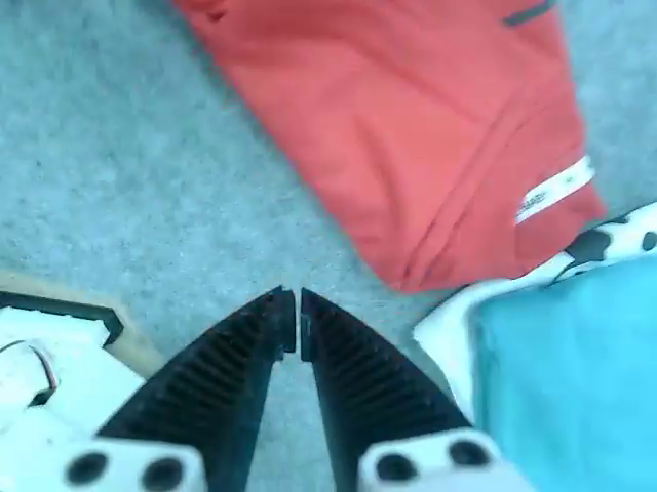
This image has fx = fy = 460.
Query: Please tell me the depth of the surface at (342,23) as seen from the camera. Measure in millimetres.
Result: 182 millimetres
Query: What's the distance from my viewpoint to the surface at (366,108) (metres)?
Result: 0.188 metres
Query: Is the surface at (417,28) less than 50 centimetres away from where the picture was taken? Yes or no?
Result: yes
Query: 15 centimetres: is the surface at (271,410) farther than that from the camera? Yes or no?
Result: yes
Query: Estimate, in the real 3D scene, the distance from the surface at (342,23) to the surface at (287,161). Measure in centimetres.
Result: 6.2 centimetres
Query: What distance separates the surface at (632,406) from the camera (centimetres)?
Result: 23.5 centimetres
